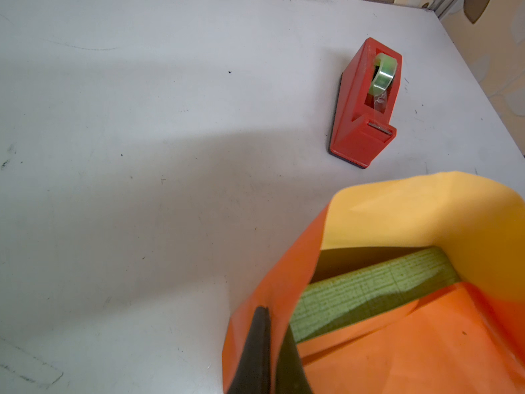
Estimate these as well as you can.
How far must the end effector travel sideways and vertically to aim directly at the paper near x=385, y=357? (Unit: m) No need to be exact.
right 0.05 m; down 0.02 m
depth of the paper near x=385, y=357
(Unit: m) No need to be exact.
0.10 m
